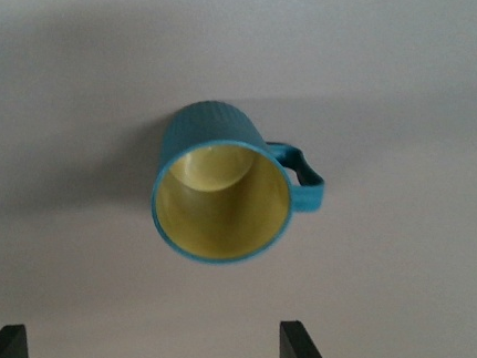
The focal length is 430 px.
* **the cup lateral displacement from the jaws:** 4.6 cm to the right
* **the handle relative to gripper:** 9.0 cm to the right, 3.3 cm up, 10.9 cm forward
* **TCP advance needed to reach the cup:** 17.3 cm
